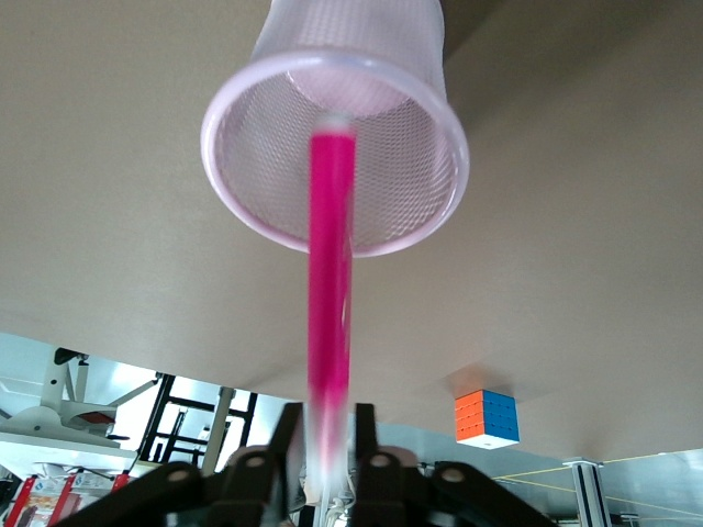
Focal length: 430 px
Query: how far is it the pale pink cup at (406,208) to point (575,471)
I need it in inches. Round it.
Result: 37 inches
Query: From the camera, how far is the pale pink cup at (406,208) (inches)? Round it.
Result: 7 inches
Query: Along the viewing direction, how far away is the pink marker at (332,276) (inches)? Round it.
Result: 5 inches
